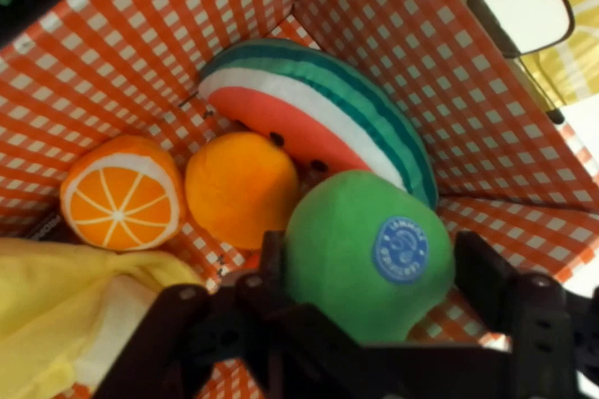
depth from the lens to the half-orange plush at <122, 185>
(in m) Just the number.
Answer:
0.177
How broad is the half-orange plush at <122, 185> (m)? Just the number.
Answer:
0.053
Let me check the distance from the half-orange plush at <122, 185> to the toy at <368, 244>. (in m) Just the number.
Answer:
0.108
